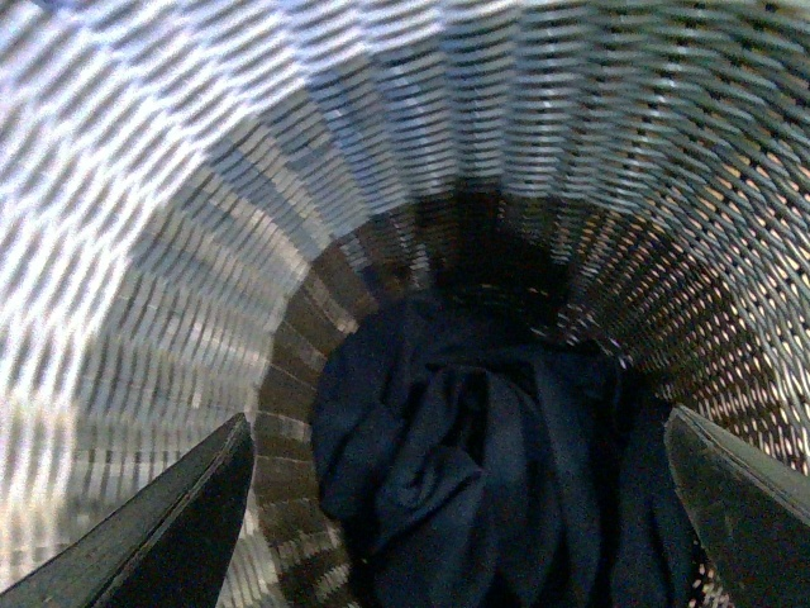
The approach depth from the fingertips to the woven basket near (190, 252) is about 17.2 cm.
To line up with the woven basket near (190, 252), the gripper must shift left.
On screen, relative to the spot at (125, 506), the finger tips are higher.
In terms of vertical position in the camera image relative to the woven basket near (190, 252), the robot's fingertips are further down.
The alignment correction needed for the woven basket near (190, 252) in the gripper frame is 12.4 cm to the left and 3.8 cm down.
